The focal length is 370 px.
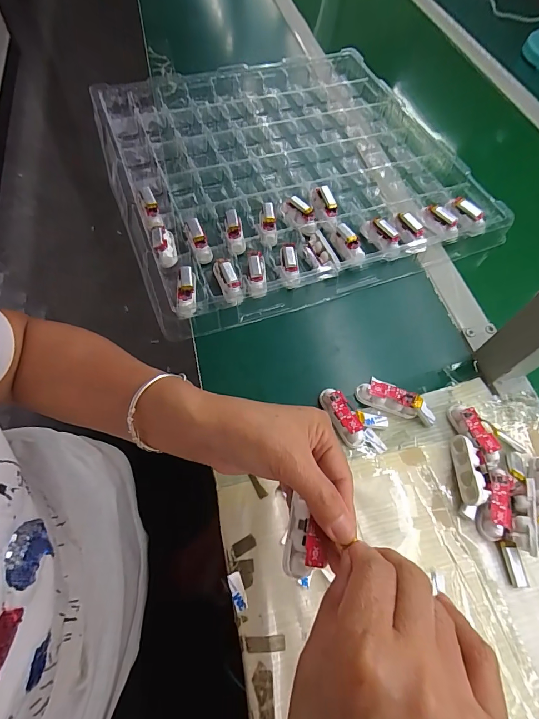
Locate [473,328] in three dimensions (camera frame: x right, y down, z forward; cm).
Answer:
(23.3, -3.5, 42.4)

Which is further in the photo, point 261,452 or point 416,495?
point 416,495

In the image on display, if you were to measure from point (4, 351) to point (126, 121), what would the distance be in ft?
1.462

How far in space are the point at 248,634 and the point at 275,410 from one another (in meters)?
0.176

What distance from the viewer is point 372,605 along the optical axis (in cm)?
16.3

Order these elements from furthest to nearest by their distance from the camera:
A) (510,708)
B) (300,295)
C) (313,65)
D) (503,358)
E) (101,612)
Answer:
1. (313,65)
2. (300,295)
3. (503,358)
4. (101,612)
5. (510,708)

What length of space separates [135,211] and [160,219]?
2.9cm

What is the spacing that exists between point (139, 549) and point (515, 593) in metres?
0.355

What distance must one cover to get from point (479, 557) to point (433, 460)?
3.28 inches

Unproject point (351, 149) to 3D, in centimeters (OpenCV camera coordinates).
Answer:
(12.7, -32.5, 56.8)

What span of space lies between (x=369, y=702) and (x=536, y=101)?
1072 mm

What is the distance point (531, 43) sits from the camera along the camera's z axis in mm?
765

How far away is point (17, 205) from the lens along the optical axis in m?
1.436

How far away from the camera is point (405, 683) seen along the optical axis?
0.138 m

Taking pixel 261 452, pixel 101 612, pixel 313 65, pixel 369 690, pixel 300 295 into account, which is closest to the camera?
pixel 369 690

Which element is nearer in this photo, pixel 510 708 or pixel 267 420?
pixel 267 420

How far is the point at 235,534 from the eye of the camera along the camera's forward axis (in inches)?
12.34

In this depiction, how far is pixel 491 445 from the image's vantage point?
344 millimetres

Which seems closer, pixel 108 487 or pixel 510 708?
pixel 510 708

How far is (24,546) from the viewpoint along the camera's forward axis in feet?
0.850

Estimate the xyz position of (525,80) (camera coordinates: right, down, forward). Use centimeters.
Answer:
(52.2, -56.9, 75.3)

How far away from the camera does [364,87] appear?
0.627 metres

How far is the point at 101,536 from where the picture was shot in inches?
14.12
